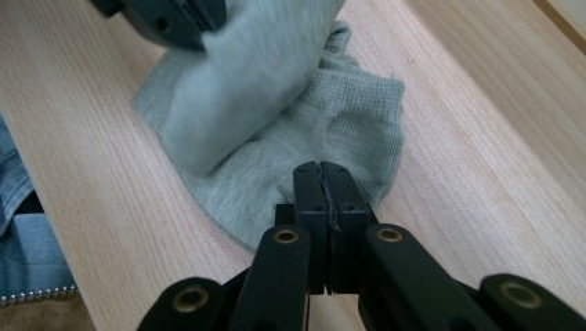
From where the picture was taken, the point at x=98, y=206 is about 12.0 centimeters away.
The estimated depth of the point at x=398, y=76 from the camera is 12.3 centimeters.
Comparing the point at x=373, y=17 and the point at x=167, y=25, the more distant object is the point at x=373, y=17.
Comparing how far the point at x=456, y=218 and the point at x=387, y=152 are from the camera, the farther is the point at x=456, y=218.
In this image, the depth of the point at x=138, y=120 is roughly 12.5 centimeters.
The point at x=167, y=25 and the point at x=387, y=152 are 6.6 centimeters apart.
